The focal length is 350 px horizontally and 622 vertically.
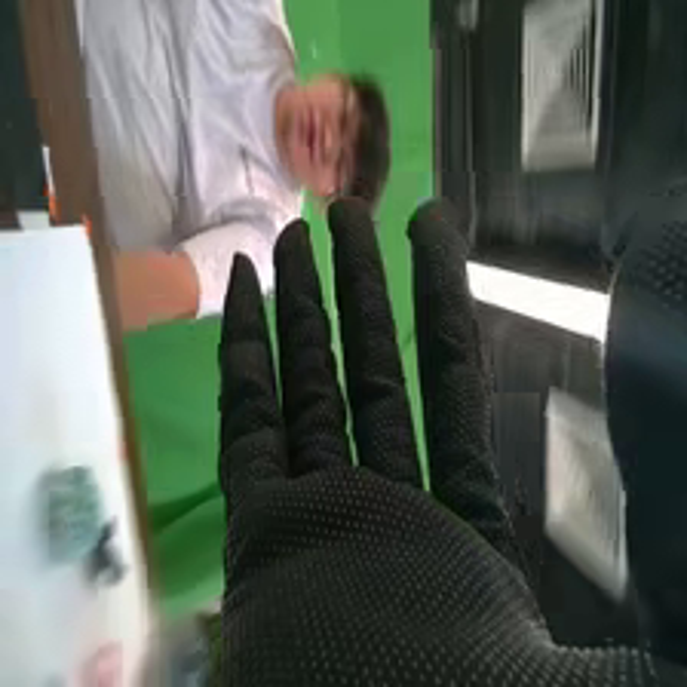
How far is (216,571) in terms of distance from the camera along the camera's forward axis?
54.44 inches

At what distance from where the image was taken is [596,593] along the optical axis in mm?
1826

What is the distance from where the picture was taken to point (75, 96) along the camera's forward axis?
1.270 feet

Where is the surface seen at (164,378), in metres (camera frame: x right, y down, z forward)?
(-0.662, 0.077, 1.253)

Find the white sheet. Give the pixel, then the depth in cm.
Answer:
(38, 354), 27.0 cm

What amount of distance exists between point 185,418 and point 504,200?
5.897 feet

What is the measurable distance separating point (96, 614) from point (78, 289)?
0.578 feet

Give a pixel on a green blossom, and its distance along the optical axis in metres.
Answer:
(69, 513), 0.264 metres

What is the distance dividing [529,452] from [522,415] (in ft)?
0.41

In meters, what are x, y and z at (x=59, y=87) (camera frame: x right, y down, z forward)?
(-0.296, -0.148, 0.355)

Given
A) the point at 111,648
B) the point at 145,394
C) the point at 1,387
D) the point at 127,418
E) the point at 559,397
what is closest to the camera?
the point at 1,387

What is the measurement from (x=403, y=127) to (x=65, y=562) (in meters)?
1.38

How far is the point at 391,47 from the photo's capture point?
1395 millimetres

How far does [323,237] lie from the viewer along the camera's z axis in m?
1.32

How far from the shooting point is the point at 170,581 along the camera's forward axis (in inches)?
53.37

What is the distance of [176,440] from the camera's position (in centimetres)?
129.3

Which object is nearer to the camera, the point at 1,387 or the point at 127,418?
the point at 1,387

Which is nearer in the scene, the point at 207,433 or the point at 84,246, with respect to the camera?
the point at 84,246

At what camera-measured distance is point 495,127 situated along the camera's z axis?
6.608ft
